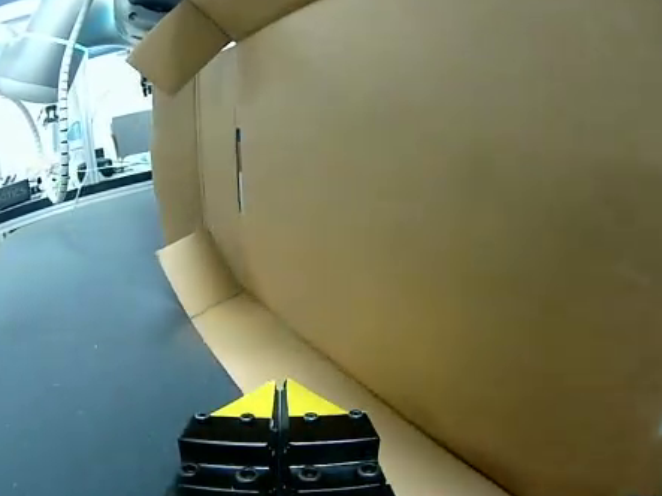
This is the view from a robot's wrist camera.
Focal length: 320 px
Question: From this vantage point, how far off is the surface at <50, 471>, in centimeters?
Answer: ~5.3 cm

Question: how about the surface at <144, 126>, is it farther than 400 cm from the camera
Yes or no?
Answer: no

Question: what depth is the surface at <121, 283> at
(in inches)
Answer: ~7.3 in

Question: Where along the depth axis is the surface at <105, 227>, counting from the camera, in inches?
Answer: ~12.3 in

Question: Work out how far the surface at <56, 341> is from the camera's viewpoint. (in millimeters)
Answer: ~118 mm

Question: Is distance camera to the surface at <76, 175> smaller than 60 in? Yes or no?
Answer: yes

